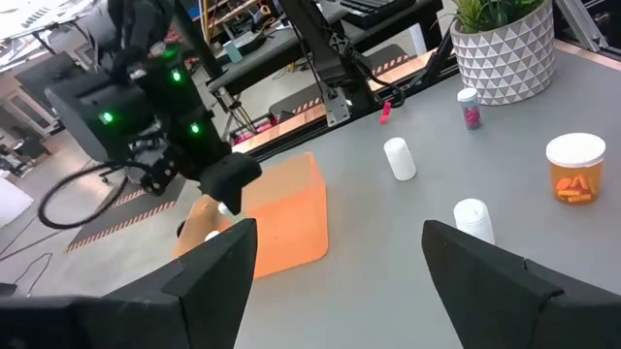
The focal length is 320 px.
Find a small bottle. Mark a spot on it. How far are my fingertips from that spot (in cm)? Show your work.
Where the fingertips would meet: at (342, 232), depth ≈ 11.0 cm
Small bottle: at (469, 95), depth ≈ 45.4 cm
Forward = object depth - fingertip depth = 45.4 - 11.0 = 34.4 cm
Right of the fingertips ≈ 21.7 cm
Down from the fingertips ≈ -13.9 cm
Distance = sqrt(forward^2 + right^2 + down^2) = sqrt(34.4^2 + 21.7^2 + (-13.9)^2) = 43.0 cm
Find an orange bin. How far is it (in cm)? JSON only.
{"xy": [283, 198], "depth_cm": 58.0}
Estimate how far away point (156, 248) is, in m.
2.32
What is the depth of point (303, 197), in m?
0.56
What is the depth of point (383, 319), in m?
0.34
